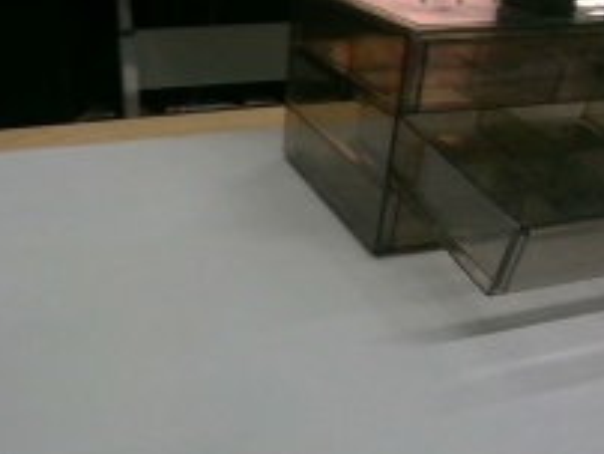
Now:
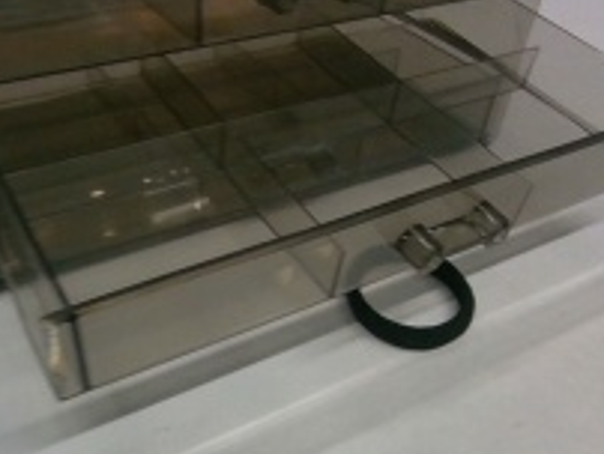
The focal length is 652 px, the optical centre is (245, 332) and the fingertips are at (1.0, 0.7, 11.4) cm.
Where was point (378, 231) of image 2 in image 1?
out of view
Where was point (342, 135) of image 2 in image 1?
out of view
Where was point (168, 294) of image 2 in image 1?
[571, 233]
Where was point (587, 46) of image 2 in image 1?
out of view
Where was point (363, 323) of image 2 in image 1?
out of view
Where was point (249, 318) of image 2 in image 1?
[597, 268]
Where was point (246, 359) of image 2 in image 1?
[568, 313]
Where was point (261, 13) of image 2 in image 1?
[596, 84]
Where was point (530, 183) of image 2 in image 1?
out of view
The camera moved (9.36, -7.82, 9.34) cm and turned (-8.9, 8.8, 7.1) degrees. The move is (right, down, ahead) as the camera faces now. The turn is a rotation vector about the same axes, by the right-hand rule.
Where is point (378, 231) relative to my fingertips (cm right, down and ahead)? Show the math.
Match in image 1: out of view, so can't triangulate
Estimated depth ≈ 17.8 cm
Right of the camera = (x − centre x) × depth / focal length = (378 − 245) × 17.8 / 652 = 3.6 cm
Down from the camera = (y − centre y) × depth / focal length = (231 − 332) × 17.8 / 652 = -2.8 cm
Offset = (right, down, depth) − fingertips = (3.6, -2.8, 17.8) − (1.0, 0.7, 11.4) = (2.6, -3.5, 6.4) cm
Would closing now pinch that exact spot? no
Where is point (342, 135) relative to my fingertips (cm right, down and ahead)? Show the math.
Match in image 1: out of view, so can't triangulate
Estimated depth ≈ 24.7 cm
Right of the camera = (x − centre x) × depth / focal length = (342 − 245) × 24.7 / 652 = 3.7 cm
Down from the camera = (y − centre y) × depth / focal length = (135 − 332) × 24.7 / 652 = -7.5 cm
Offset = (right, down, depth) − fingertips = (3.7, -7.5, 24.7) − (1.0, 0.7, 11.4) = (2.7, -8.2, 13.3) cm
Would closing now pinch that exact spot? no
